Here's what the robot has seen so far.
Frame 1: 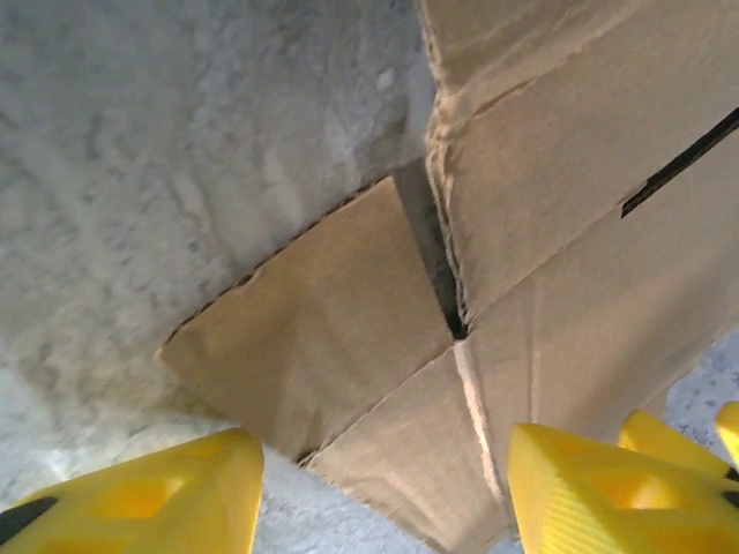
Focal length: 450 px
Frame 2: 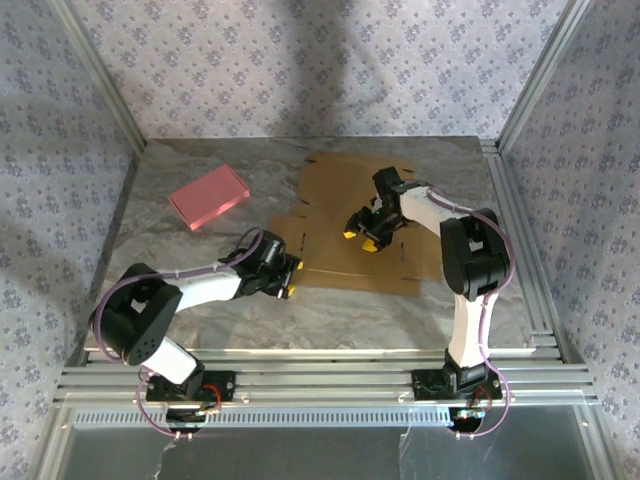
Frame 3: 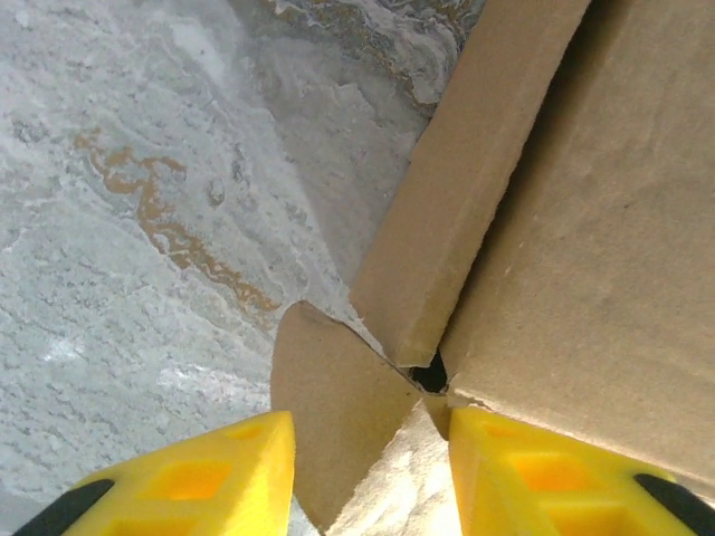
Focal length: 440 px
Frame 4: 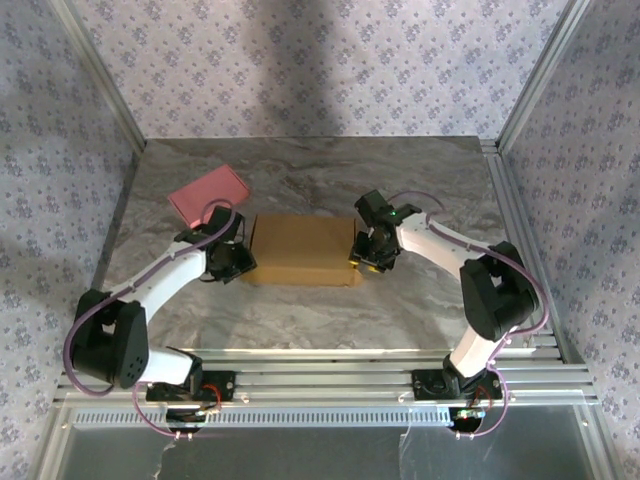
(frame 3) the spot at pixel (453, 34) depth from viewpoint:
5 inches
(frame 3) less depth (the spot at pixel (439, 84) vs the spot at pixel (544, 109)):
The spot at pixel (544, 109)
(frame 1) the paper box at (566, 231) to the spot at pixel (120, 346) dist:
4 inches
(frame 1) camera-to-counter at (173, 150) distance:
2 inches
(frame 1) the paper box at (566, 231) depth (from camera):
4 inches
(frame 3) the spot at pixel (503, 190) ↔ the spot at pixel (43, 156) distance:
5 inches
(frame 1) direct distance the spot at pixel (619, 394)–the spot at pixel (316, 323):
9 inches
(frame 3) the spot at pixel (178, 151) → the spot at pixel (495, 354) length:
4 inches
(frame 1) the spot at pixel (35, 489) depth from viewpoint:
3 inches
